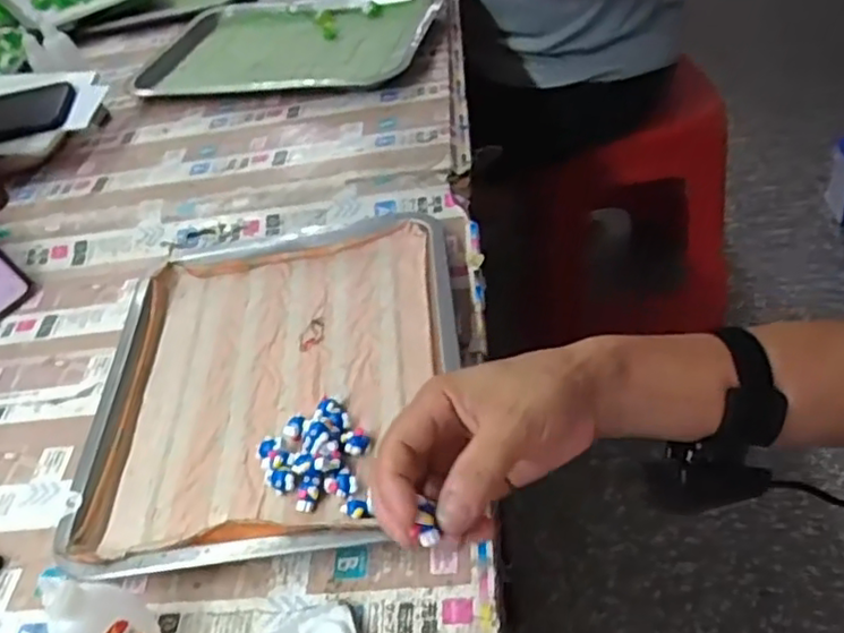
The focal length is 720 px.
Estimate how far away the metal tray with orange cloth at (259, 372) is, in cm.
53.9
